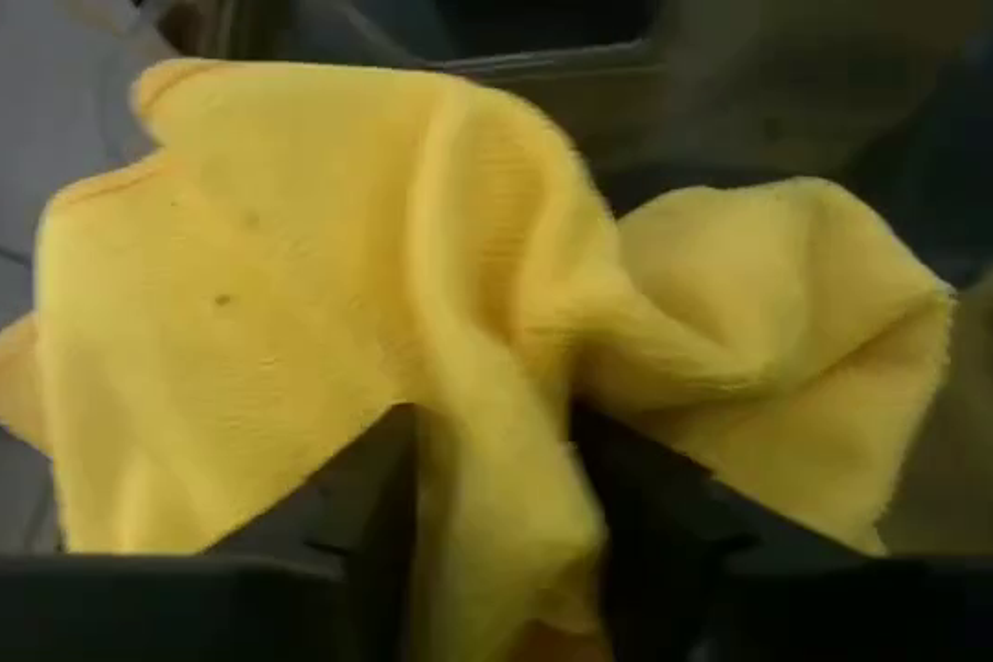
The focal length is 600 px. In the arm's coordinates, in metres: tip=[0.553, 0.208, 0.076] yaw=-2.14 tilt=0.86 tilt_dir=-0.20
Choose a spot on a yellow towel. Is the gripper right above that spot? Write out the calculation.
Yellow towel: at (399, 276)
Going straight down, the gripper lands at: (495, 440)
Offset right in the picture ≈ -0.008 m
Offset up in the picture ≈ 0.022 m
Picture right, in the arm's axes = (cos(yaw), sin(yaw)) = (cos(-2.14), sin(-2.14)) = (-0.539, -0.842)
Picture up, in the arm's axes = (-sin(yaw), cos(yaw)) = (0.842, -0.539)
Move = offset right * picture right + offset up * picture up = -0.008 * (-0.539, -0.842) + 0.022 * (0.842, -0.539) = (0.023, -0.005) m
New position = tip + move = (0.553, 0.208) + (0.023, -0.005) = (0.576, 0.203) m
Length of the move = sqrt(0.023^2 + (-0.005)^2) = 0.024 m
Lined up (within 0.02 m)? 0.024 >= 0.02, so no
